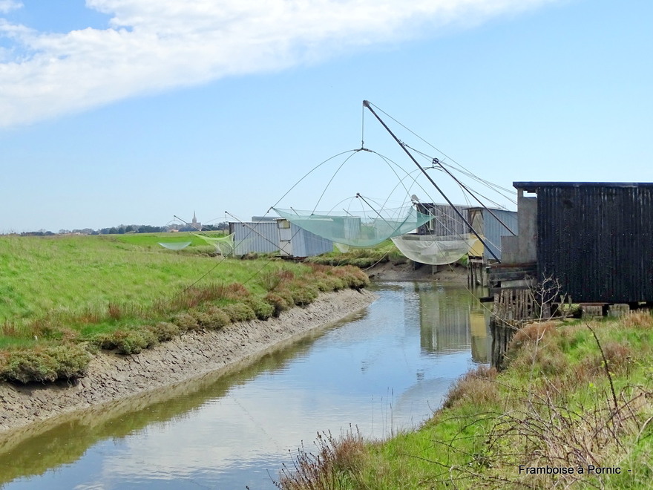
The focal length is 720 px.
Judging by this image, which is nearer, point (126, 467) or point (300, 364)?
point (126, 467)

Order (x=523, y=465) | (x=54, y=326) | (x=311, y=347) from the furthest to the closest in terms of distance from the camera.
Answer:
(x=311, y=347), (x=54, y=326), (x=523, y=465)

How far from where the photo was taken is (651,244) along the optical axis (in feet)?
50.3

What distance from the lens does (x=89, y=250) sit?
96.5 ft

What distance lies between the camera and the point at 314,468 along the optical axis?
6.84 meters

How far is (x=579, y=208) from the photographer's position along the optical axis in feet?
50.1

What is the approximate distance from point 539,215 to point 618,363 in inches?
240

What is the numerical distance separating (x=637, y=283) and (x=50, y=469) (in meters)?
12.0

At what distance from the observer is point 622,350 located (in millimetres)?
10078

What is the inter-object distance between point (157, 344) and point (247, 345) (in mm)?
3547

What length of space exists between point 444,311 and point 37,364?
18.3m

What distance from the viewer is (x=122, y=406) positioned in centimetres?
1290

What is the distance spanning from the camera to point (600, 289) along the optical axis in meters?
15.4

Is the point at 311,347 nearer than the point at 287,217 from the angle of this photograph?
Yes

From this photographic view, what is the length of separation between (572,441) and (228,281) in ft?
67.2

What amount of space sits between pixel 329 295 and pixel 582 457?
2343cm

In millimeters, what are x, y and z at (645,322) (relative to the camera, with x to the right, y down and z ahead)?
(5594, 1358, 12609)

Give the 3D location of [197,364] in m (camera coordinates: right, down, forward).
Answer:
(-2.87, 2.67, 16.03)

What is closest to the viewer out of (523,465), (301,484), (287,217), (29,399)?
(523,465)

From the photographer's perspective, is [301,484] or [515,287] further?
[515,287]

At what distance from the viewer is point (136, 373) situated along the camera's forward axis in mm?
14242

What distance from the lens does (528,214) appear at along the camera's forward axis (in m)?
15.4

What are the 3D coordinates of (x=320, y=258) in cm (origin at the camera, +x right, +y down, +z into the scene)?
(-42, 92, 4803)
